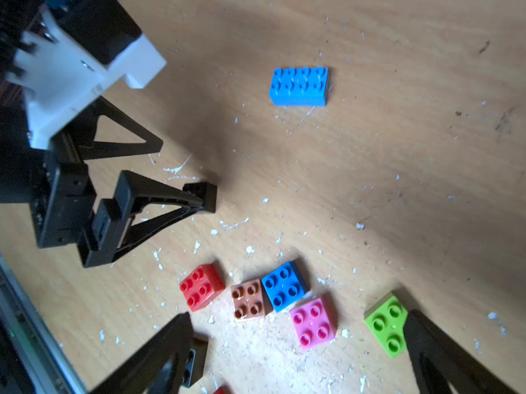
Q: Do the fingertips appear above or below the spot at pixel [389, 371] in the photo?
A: Above
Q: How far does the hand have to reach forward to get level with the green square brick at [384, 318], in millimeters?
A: Roughly 56 mm
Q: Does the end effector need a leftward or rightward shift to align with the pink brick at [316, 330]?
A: Right
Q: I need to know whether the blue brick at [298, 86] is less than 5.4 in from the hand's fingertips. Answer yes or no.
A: No
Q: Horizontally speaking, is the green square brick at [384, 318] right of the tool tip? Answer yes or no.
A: Yes
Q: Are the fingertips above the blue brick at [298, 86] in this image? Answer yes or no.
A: No
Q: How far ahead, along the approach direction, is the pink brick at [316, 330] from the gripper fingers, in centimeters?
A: Roughly 5.9 cm
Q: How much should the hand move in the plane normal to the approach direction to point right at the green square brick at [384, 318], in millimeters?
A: 72 mm to the right, then 72 mm down
